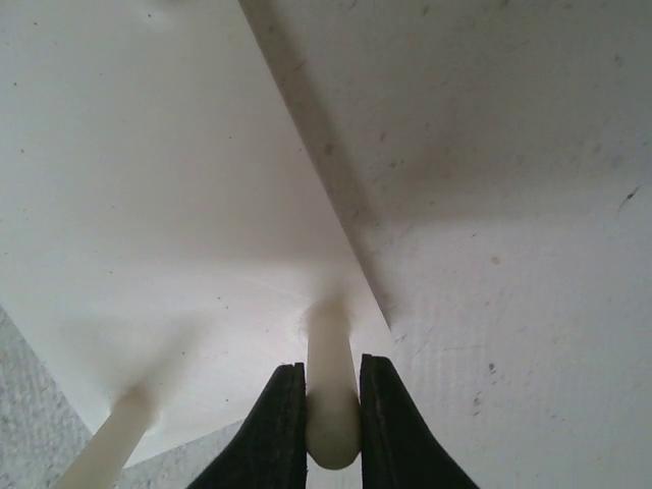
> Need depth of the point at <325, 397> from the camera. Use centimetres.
8.4 cm
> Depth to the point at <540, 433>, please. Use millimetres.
173 mm
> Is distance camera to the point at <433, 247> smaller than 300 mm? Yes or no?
yes
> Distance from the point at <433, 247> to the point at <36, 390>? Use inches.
6.7 in
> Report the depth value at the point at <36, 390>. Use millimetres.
160 mm
